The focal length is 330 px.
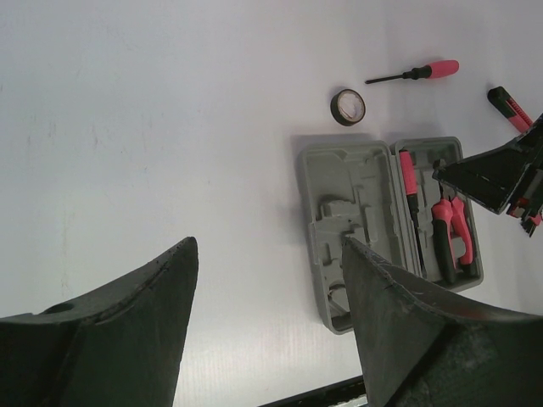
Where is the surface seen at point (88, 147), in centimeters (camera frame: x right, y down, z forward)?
(-16.1, -4.9, 28.5)

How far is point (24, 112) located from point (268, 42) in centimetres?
24.6

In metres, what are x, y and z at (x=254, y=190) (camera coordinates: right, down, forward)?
(-0.020, -0.015, 0.344)

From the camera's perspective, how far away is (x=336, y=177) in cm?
38.1

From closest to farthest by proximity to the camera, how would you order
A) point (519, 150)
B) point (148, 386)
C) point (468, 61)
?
point (148, 386), point (519, 150), point (468, 61)

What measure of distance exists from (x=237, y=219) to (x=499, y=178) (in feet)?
0.842

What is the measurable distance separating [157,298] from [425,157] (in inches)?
16.69

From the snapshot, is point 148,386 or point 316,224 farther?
point 316,224

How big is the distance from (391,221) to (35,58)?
38.9cm

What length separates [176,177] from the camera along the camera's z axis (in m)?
0.313

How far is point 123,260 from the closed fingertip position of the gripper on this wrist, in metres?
0.192

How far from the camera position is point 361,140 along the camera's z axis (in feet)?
1.338

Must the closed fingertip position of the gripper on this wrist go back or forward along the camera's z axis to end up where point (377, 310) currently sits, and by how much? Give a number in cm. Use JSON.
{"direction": "back", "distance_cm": 4.8}

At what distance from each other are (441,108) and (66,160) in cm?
47.2

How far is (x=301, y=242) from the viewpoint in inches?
14.18

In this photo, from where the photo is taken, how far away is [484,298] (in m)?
0.470

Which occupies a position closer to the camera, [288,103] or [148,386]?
[148,386]

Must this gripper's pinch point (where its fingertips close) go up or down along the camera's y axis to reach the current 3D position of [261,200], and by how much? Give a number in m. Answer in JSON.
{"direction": "up", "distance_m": 0.022}

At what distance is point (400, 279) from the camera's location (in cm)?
9.5

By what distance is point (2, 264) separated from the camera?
0.254 metres

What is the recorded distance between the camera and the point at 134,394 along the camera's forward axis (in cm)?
8.3

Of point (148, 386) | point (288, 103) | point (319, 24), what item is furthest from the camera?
point (319, 24)

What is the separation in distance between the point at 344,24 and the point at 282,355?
39.9 cm

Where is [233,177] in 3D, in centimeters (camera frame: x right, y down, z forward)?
(-4.1, -2.7, 33.6)

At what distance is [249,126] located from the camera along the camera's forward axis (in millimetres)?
348

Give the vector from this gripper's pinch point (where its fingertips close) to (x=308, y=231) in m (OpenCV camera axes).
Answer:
(0.039, 0.010, 0.209)
